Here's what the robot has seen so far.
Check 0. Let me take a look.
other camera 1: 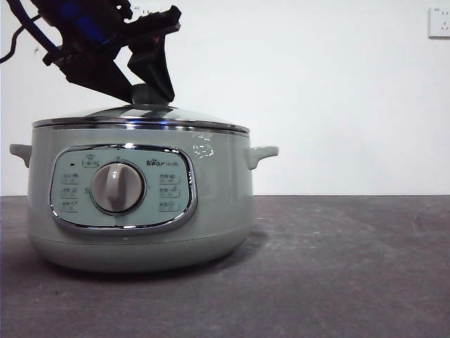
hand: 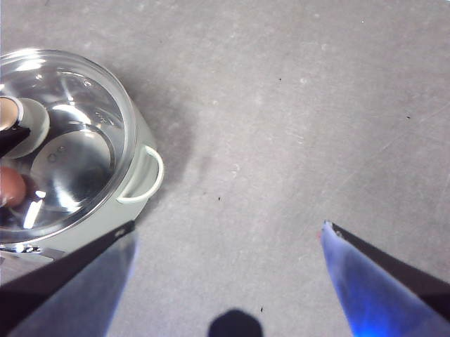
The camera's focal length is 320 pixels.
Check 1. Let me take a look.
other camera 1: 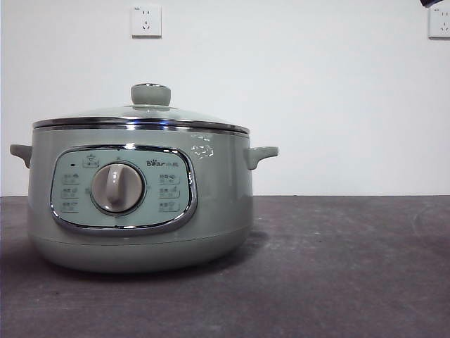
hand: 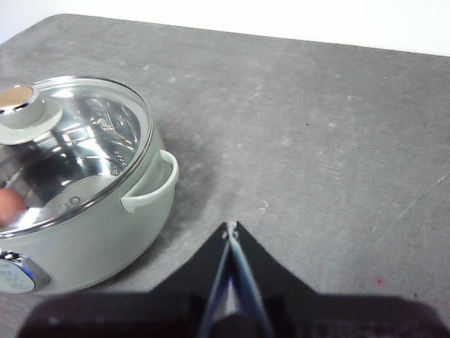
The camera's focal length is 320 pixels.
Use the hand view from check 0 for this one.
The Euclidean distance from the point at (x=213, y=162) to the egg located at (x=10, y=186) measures 0.27 m.
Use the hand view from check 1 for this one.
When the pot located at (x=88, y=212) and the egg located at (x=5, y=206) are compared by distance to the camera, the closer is the pot.
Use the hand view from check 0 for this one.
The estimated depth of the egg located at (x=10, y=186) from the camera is 0.40 m.
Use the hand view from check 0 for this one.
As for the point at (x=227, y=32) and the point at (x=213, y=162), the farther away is the point at (x=227, y=32).
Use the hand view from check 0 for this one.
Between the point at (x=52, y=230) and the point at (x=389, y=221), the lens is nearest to the point at (x=52, y=230).
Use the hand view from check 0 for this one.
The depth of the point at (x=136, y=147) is 0.36 m.
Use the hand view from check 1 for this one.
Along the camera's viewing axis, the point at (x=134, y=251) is 0.37 m out.
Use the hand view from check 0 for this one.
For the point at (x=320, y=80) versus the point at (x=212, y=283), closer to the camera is the point at (x=212, y=283).
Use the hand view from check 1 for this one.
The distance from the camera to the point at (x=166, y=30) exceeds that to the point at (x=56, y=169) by 0.37 m.
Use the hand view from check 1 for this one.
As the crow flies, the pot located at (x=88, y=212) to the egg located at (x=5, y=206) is 0.15 m.
